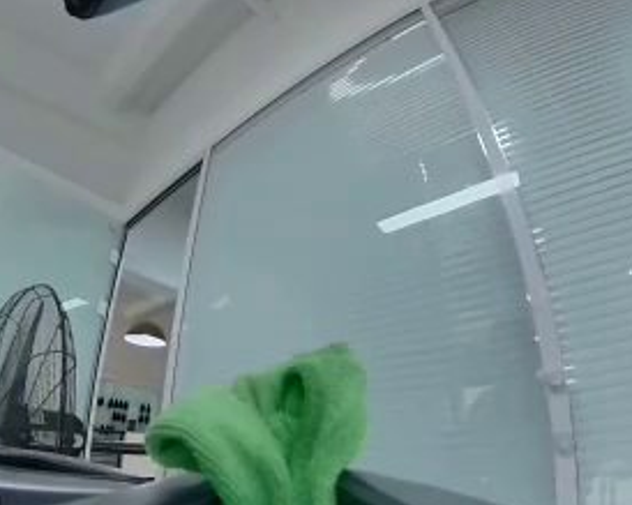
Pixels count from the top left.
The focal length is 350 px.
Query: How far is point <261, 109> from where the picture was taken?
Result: 133.8 centimeters
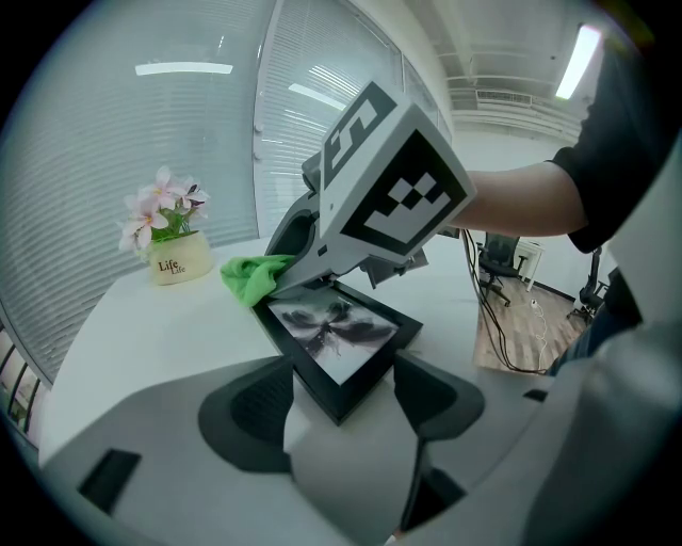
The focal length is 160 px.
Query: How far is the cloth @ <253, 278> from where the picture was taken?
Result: 14.1 centimeters
